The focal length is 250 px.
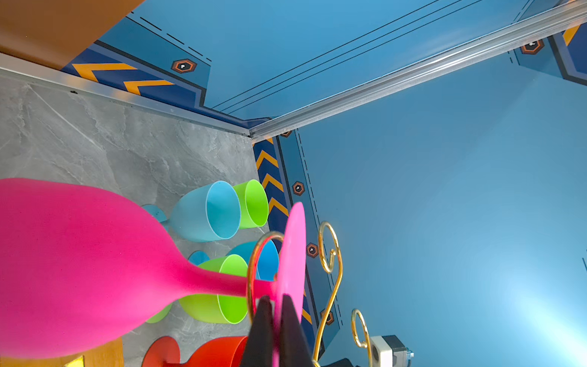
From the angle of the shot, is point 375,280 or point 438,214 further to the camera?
point 375,280

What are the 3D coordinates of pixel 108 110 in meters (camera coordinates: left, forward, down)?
(0.316, 0.404, -0.117)

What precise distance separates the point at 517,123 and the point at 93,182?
92.0cm

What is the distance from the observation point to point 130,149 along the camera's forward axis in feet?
1.40

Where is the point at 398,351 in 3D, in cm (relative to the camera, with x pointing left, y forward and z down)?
(-15.3, 40.6, 23.0)

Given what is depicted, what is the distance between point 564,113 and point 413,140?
316mm

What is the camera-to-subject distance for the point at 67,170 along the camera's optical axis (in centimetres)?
33.5

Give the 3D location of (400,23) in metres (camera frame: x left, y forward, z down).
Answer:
(-0.211, 0.500, -0.299)

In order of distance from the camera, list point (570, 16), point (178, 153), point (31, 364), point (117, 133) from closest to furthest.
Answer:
1. point (31, 364)
2. point (117, 133)
3. point (178, 153)
4. point (570, 16)

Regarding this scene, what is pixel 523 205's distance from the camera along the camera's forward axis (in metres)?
0.67

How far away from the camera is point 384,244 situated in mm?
785

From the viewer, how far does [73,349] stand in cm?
13.1

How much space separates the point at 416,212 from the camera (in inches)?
29.61

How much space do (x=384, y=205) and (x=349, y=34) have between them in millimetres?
470

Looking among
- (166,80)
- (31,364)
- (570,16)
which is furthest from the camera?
(570,16)

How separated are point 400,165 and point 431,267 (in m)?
0.28

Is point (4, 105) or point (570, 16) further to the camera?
point (570, 16)

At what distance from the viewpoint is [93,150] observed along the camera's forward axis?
370 mm

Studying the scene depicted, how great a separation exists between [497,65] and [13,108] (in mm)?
976

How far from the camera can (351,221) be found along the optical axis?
32.19 inches

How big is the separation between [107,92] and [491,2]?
2.478 ft

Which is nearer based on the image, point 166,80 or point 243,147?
point 166,80

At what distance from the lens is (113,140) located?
403 mm
